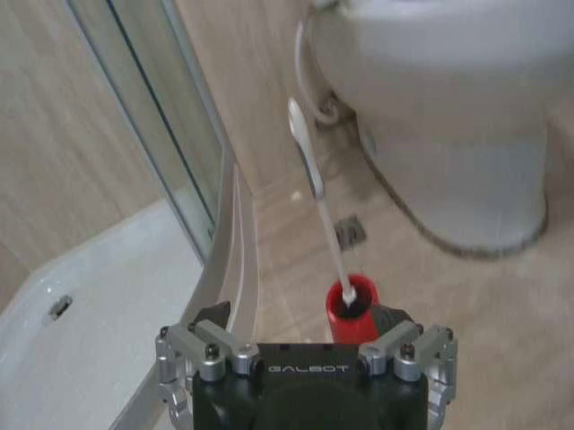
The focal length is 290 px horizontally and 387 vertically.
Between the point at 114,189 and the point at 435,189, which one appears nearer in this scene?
the point at 435,189

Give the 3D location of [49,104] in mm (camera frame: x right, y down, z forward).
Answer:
(-754, -266, 912)

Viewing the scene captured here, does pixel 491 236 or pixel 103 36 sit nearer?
pixel 103 36

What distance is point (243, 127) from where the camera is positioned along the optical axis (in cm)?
105.2

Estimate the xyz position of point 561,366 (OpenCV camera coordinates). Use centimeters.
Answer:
(36.0, 14.9, 37.6)

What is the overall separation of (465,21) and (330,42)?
0.367 m

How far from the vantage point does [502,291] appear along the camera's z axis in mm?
477

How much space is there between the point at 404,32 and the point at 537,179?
351mm

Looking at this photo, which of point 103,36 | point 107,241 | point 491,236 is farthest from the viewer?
point 107,241

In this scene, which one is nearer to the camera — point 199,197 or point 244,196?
point 199,197

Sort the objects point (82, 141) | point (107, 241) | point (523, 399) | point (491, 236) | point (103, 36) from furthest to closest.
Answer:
1. point (107, 241)
2. point (82, 141)
3. point (491, 236)
4. point (103, 36)
5. point (523, 399)

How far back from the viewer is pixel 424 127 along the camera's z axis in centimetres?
56.9

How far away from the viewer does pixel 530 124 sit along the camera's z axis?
0.456 meters

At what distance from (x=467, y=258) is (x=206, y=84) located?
0.800 m

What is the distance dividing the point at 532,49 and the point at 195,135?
2.597ft

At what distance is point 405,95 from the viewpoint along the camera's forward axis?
0.536 metres

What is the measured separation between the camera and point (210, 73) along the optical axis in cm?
96.4

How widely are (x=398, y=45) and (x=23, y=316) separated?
1.271 metres

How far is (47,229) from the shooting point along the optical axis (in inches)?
41.92

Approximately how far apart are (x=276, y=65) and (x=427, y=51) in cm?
62.7

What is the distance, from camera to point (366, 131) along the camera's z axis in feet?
3.234

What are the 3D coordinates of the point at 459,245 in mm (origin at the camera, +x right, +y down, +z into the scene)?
(364, 47, 612)

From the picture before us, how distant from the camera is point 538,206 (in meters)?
0.574
